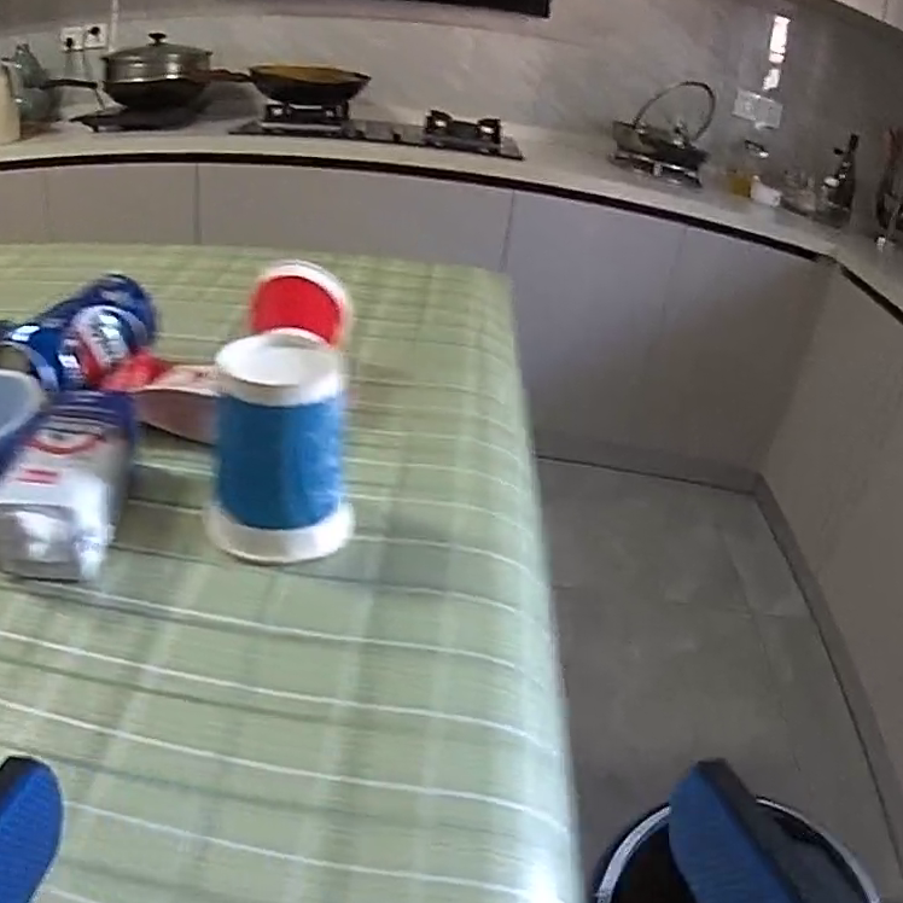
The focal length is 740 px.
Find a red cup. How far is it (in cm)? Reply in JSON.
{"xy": [302, 303], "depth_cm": 42.9}
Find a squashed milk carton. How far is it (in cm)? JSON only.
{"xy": [60, 500], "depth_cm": 29.2}
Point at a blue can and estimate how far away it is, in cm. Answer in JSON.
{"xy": [91, 331], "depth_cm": 40.5}
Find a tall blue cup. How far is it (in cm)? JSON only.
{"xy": [280, 466], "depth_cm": 30.7}
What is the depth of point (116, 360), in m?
0.42
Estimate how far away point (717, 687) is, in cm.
141.3
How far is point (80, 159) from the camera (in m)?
1.59
